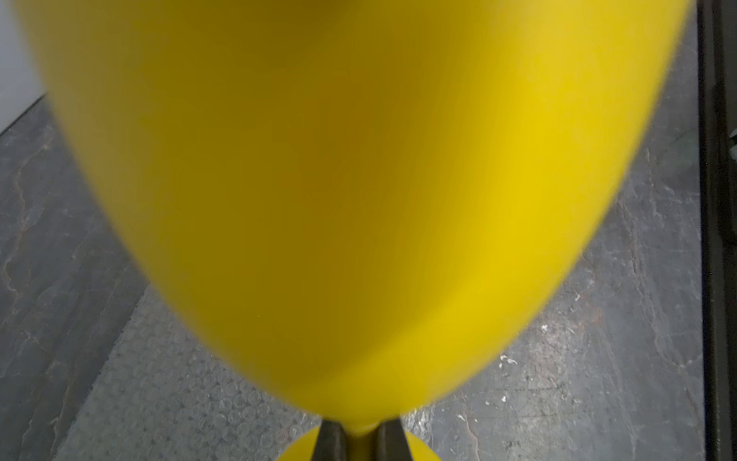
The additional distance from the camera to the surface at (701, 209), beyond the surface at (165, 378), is 6.1 cm.
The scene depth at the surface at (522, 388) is 23.8 cm.
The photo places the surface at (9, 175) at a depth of 31.7 cm.
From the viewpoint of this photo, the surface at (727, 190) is 30.3 cm away.
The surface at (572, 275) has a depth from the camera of 27.5 cm.
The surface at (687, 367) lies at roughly 24.5 cm from the camera.
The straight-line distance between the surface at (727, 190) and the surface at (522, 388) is 26.9 cm.
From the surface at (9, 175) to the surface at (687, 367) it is 64.1 cm.
